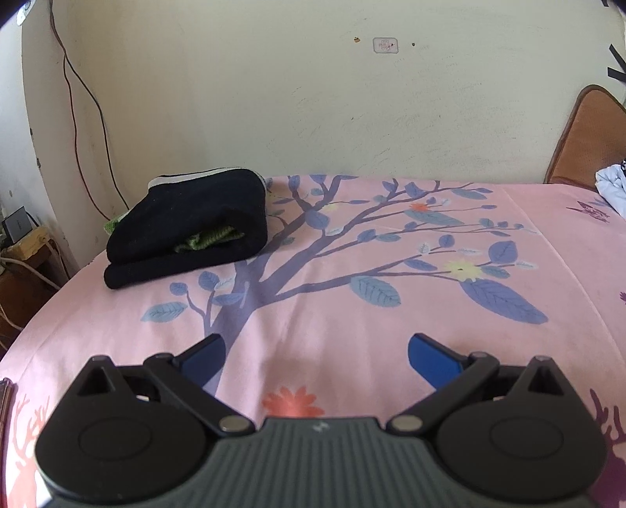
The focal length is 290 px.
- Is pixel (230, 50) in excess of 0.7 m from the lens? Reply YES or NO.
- NO
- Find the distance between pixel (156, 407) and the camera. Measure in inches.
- 2.4 in
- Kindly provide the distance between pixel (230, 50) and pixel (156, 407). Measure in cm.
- 46.0 cm
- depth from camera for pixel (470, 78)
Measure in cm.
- 30.8 cm
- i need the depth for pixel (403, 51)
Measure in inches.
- 12.0 in
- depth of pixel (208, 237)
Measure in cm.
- 26.8 cm
